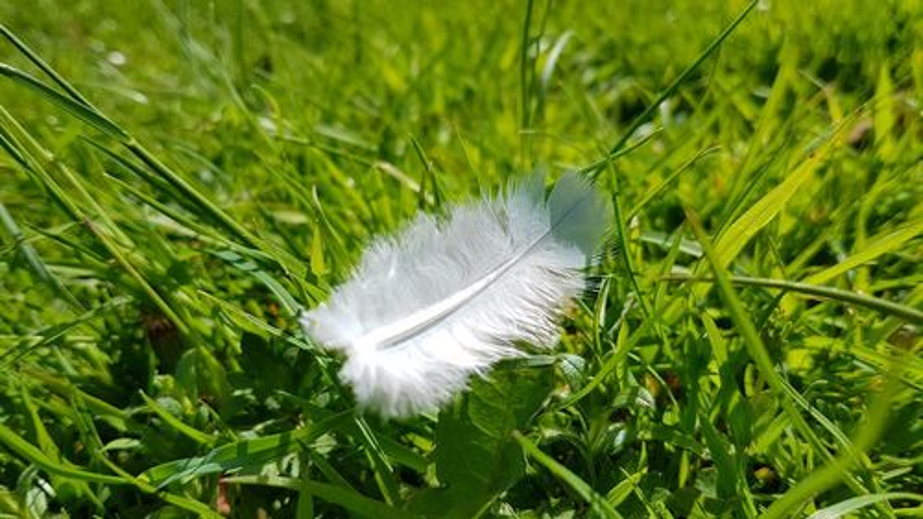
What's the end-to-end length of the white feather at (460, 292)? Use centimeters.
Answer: about 5cm
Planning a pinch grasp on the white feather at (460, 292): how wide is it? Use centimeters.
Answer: about 3cm
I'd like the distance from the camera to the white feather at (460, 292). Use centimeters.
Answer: about 27cm
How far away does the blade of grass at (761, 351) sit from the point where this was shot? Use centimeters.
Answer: about 24cm
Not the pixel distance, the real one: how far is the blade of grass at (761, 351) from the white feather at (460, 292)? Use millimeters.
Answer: about 56mm
